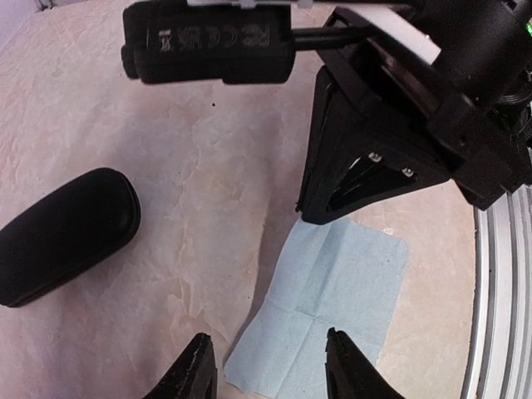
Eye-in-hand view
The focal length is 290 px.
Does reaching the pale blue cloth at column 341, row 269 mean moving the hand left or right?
right
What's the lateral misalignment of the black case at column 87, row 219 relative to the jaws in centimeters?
12.3 centimetres left
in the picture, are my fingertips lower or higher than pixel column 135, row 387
higher
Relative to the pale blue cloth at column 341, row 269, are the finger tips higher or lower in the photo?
lower
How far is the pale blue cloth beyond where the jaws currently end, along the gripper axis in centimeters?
9.0 centimetres
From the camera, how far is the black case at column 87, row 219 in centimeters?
17.4 centimetres
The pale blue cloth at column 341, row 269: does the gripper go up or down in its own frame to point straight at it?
down
